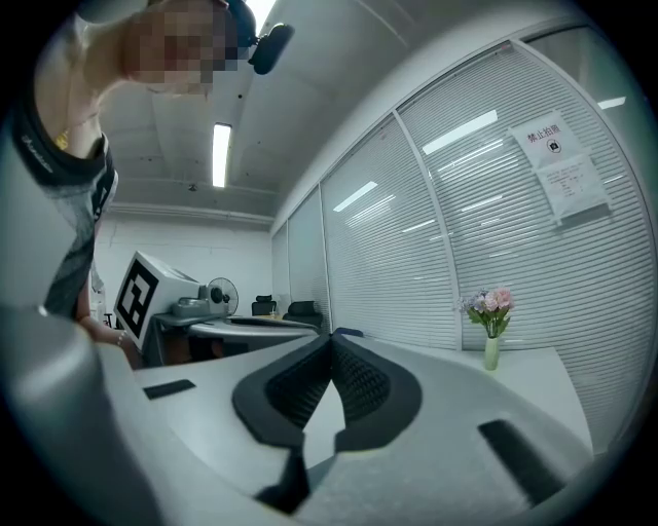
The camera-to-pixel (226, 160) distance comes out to 5 feet.
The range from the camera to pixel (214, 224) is 10 feet.
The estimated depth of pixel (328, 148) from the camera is 5 feet.
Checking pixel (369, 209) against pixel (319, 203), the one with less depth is pixel (369, 209).
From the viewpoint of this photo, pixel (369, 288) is 4 feet away.
